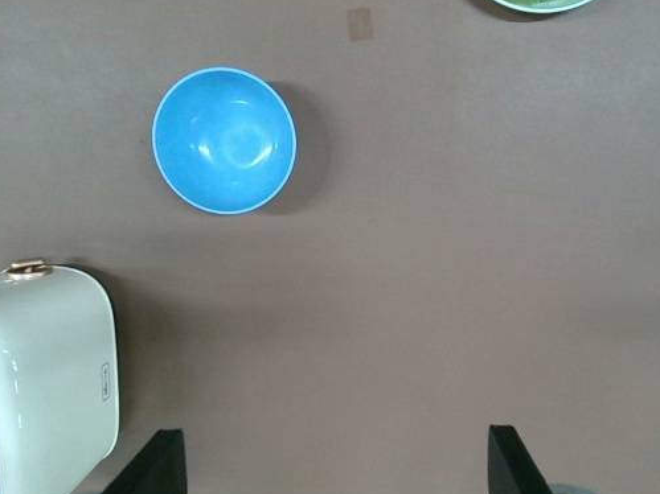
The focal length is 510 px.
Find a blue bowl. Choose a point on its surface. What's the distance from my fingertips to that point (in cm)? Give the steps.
Where the fingertips would meet: pixel (339, 437), depth: about 16.4 cm
Blue bowl: pixel (225, 139), depth: about 52.3 cm
Ahead = object depth - fingertip depth = 52.3 - 16.4 = 35.9 cm
Right of the fingertips: about -13.9 cm
Down from the fingertips: about -16.9 cm
Total distance = sqrt(ahead^2 + right^2 + down^2) = sqrt(35.9^2 + (-13.9)^2 + (-16.9)^2) = 42.0 cm
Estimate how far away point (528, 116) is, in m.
0.519
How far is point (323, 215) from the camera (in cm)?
54.3
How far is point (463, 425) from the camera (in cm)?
58.4
